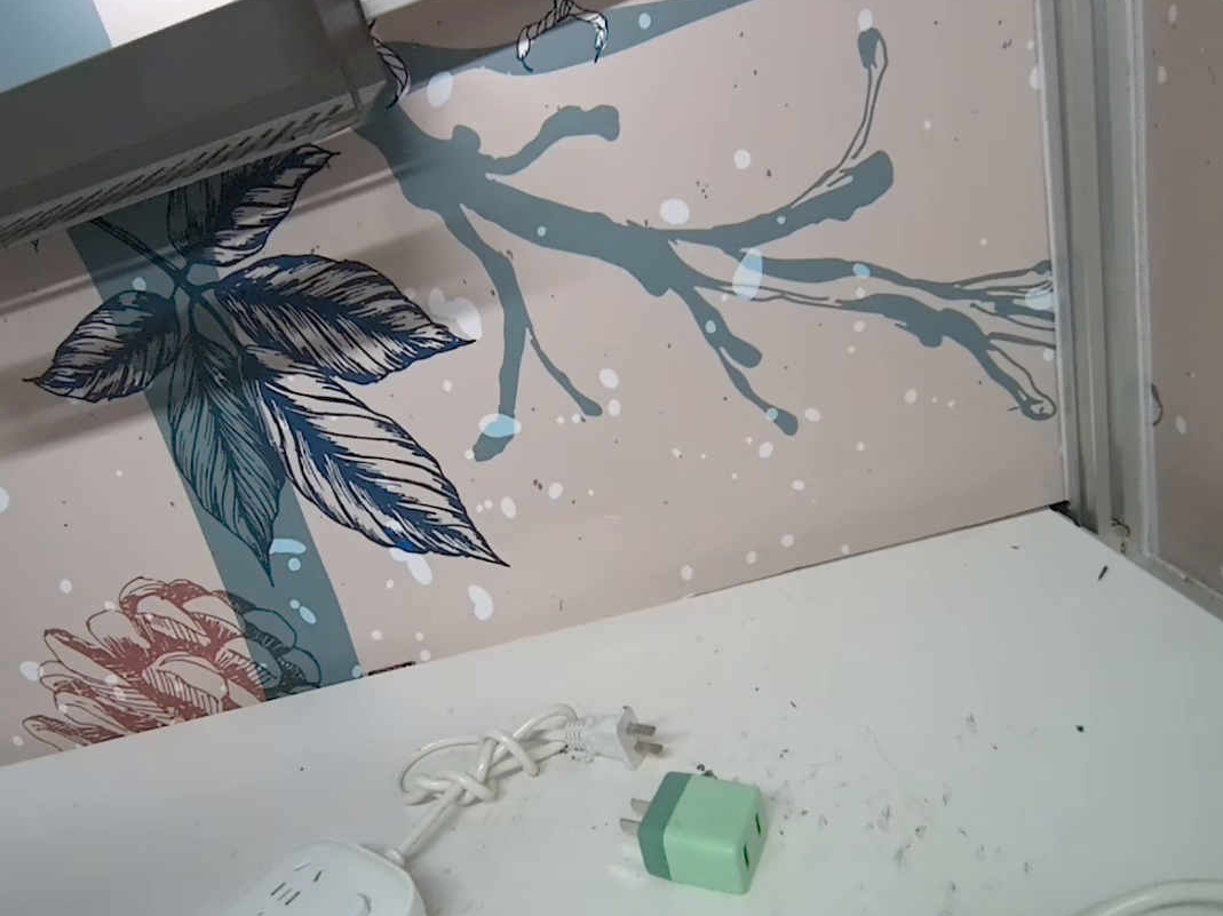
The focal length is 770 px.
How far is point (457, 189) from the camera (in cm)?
52.8
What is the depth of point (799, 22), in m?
0.480
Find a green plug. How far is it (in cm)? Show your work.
Location: (698, 830)
Edges: (642, 816), (762, 846)
Apparent size = √((762 - 642)² + (846 - 816)²) = 124 px
Real size ≈ 5.2 cm
Depth = focal length · real size / apparent size = 770 · 5.2 / 124 = 32.3 cm
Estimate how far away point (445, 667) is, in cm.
58.2
